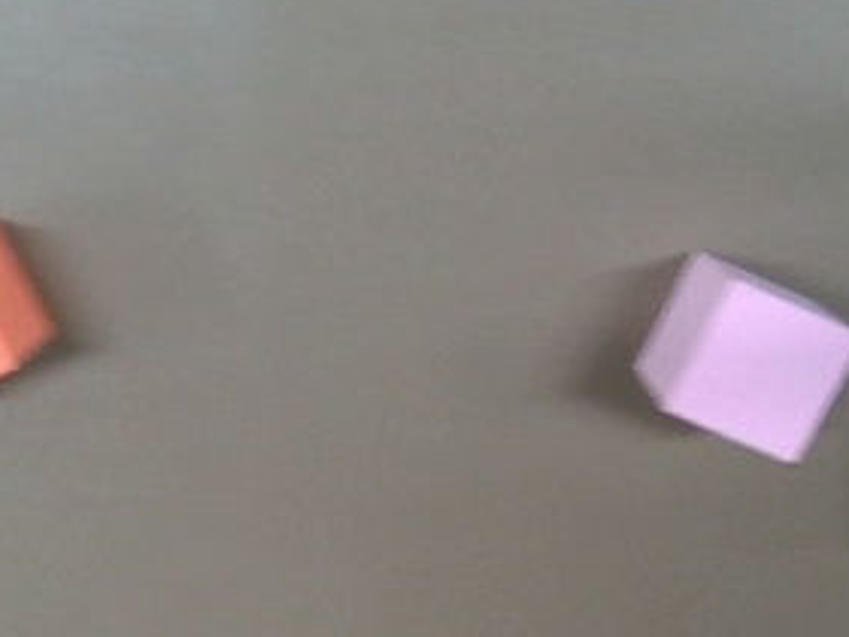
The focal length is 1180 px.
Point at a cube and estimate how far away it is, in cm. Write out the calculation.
Pixel: (741, 359)
Endpoints: (657, 316), (828, 402)
Size in pixels = √((828 − 657)² + (402 − 316)²) = 191 px
True size ≈ 8.2 cm
Distance = focal length × true size ÷ size in pixels = 1180 × 8.2 ÷ 191 = 50.7 cm
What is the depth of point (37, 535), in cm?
56.9
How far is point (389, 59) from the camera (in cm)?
50.7
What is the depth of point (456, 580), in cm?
57.1
